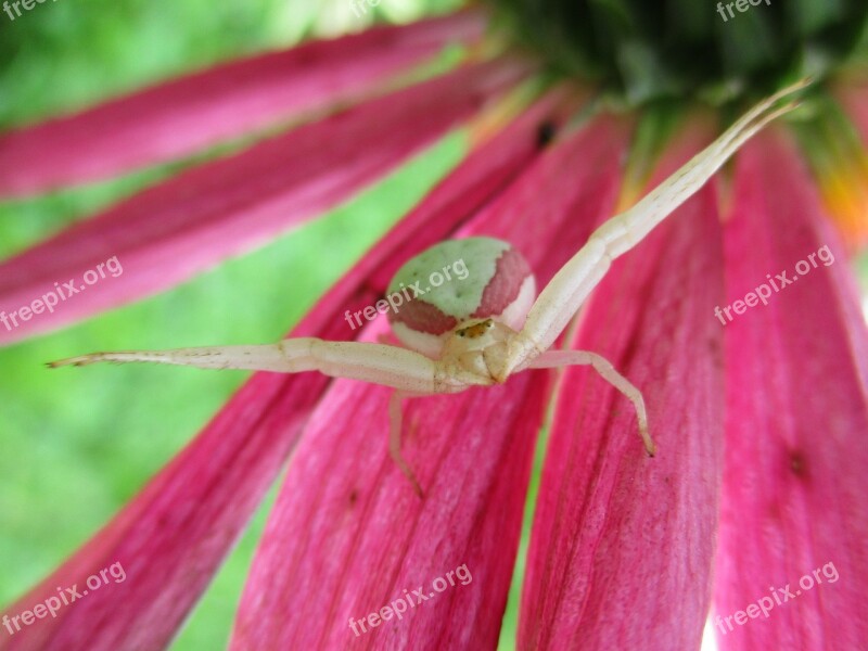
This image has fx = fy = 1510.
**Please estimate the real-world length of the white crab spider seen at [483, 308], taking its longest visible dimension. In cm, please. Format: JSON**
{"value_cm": 2.6}

